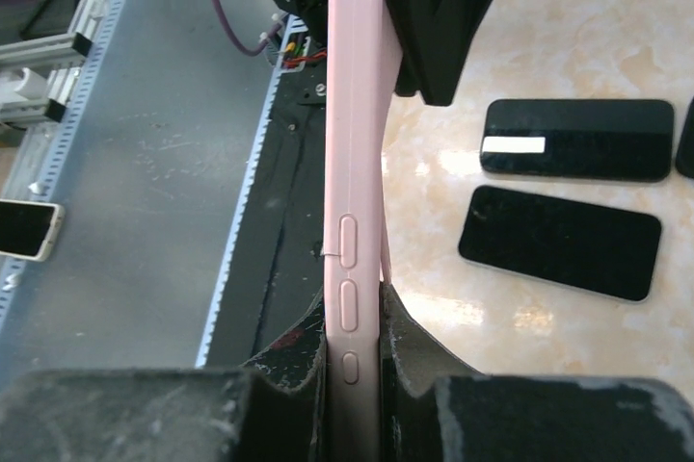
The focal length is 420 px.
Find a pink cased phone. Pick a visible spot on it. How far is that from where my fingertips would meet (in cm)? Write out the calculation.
Where the fingertips would meet: at (362, 291), depth ≈ 14.9 cm
Pink cased phone: at (362, 43), depth ≈ 8.9 cm
Ahead = object depth - fingertip depth = 8.9 - 14.9 = -6.0 cm
Right of the fingertips ≈ 0.2 cm
Down from the fingertips ≈ -6.1 cm
Distance = √(ahead² + right² + down²) = √((-6.0)² + 0.2² + (-6.1)²) = 8.6 cm
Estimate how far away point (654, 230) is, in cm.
31.1
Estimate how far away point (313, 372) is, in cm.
7.4
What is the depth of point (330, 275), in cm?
9.1
